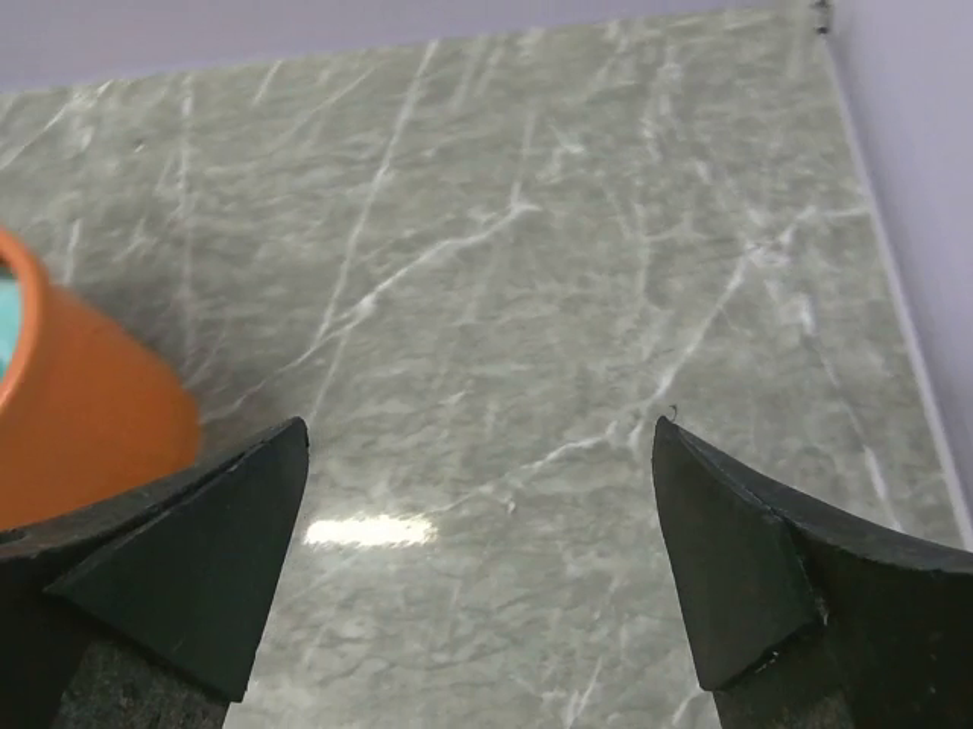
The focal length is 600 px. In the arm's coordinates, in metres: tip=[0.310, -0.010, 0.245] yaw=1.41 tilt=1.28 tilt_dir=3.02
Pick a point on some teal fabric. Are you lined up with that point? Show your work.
Teal fabric: at (5, 302)
Going straight down, the gripper lands at: (548, 543)
Offset right in the image ≈ -0.320 m
Offset up in the image ≈ 0.133 m
Image right, in the arm's axes = (cos(yaw), sin(yaw)) = (cos(1.41), sin(1.41)) = (0.160, 0.987)
Image up, in the arm's axes = (-sin(yaw), cos(yaw)) = (-0.987, 0.160)
Move = offset right × image right + offset up × image up = -0.320 × (0.160, 0.987) + 0.133 × (-0.987, 0.160) = (-0.182, -0.295) m
New position = tip + move = (0.310, -0.010) + (-0.182, -0.295) = (0.128, -0.305) m
Length of the move = √((-0.182)² + (-0.295)²) = 0.347 m
Lined up (within 0.02 m)? 0.347 ≥ 0.02, so no
